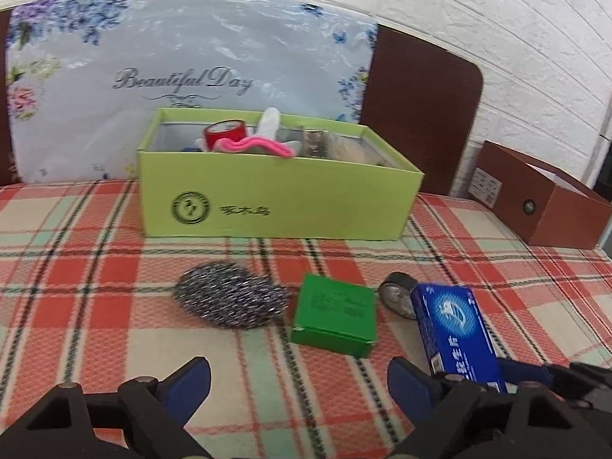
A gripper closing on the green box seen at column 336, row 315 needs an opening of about 61 millimeters.
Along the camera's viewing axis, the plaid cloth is 243 millimeters out.
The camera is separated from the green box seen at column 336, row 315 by 258 millimeters.
